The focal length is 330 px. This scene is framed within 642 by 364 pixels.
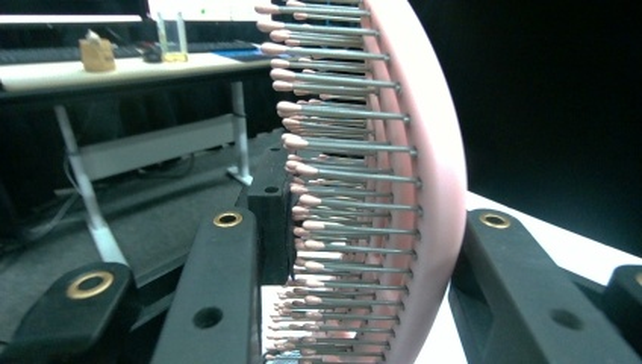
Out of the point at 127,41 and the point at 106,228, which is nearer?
the point at 127,41

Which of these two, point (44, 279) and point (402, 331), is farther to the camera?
point (44, 279)

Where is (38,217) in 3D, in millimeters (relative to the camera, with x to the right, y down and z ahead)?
(-1333, 166, 1538)

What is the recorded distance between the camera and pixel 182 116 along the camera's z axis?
72.46 inches

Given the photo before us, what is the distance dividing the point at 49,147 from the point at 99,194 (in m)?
0.335

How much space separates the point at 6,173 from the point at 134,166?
49.3 centimetres

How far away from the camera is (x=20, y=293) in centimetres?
115.6

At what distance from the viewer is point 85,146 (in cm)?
136.0

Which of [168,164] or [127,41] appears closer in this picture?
[127,41]

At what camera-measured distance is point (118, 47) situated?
1.221 meters

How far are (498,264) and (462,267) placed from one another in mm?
15

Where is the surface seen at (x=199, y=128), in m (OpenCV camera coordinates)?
(-0.612, -0.271, 1.647)

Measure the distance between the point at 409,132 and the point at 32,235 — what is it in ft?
6.148

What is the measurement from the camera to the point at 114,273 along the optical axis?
6.3cm

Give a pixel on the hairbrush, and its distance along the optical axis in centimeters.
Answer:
(423, 175), 7.2 centimeters

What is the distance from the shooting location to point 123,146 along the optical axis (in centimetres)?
143.2

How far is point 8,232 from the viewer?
4.323 ft

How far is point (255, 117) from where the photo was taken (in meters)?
2.347
